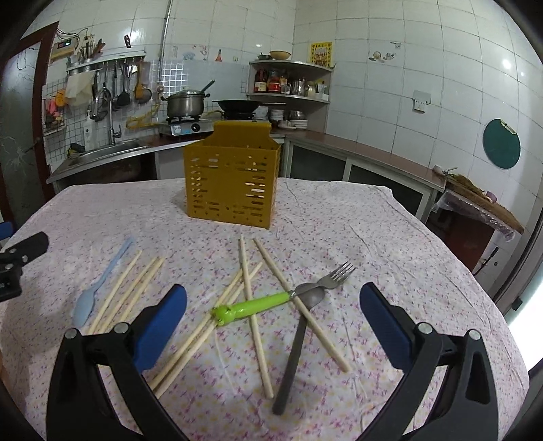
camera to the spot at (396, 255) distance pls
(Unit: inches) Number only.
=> 11.9
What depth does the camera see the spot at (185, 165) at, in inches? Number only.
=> 12.4
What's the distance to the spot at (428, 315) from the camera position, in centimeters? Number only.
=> 19.5
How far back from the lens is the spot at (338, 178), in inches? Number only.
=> 49.0
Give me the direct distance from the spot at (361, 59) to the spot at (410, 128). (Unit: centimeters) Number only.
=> 72.2
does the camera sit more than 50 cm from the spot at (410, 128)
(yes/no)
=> Yes.
